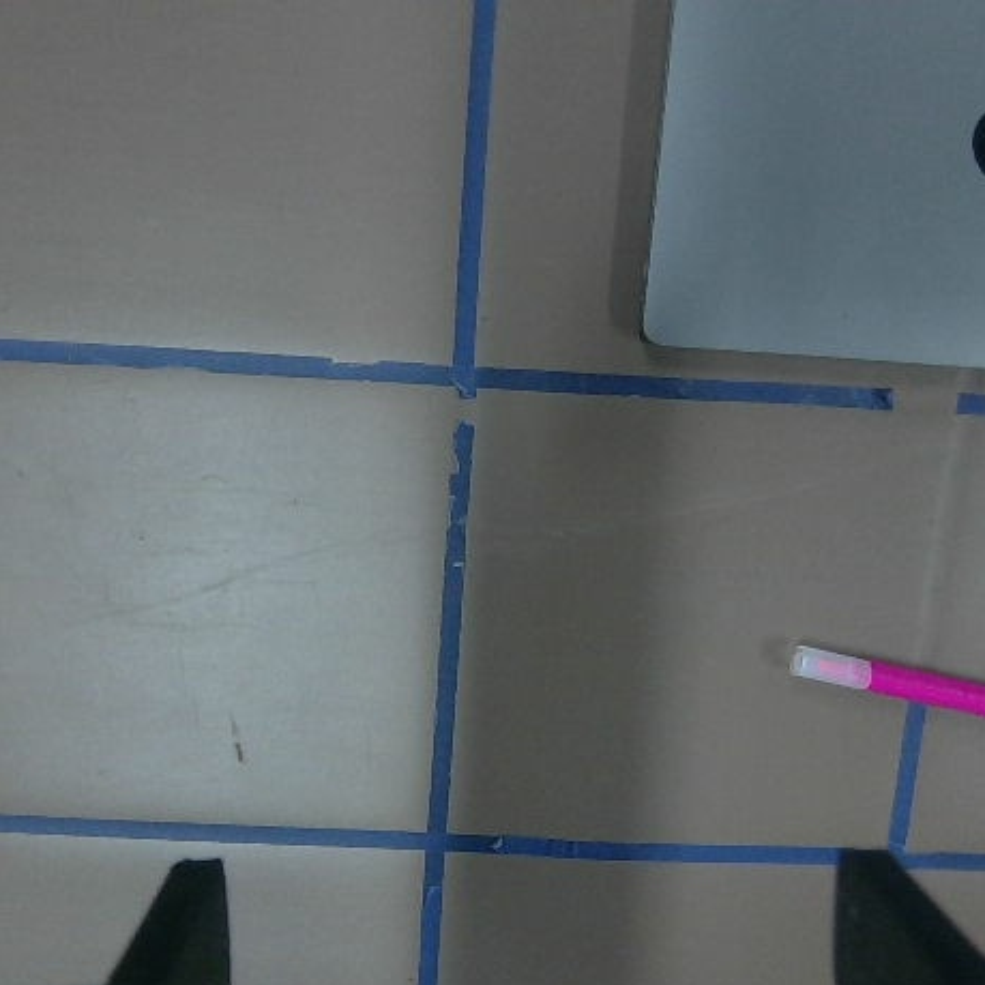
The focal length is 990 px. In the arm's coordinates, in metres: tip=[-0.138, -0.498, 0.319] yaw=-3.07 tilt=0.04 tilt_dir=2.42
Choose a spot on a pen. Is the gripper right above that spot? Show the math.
Pen: at (919, 683)
Where the gripper would land: (457, 543)
Offset right in the image ≈ 0.223 m
Offset up in the image ≈ -0.074 m
Image right, in the arm's axes = (cos(yaw), sin(yaw)) = (cos(-3.07), sin(-3.07)) = (-0.997, -0.072)
Image up, in the arm's axes = (-sin(yaw), cos(yaw)) = (0.072, -0.997)
Move = offset right · image right + offset up · image up = 0.223 · (-0.997, -0.072) + (-0.074) · (0.072, -0.997) = (-0.228, 0.058) m
Target = tip + move = (-0.138, -0.498) + (-0.228, 0.058) = (-0.366, -0.440) m
Distance to move = √((-0.228)² + 0.058²) = 0.235 m
Lined up (within 0.02 m)? 0.235 ≥ 0.02, so no
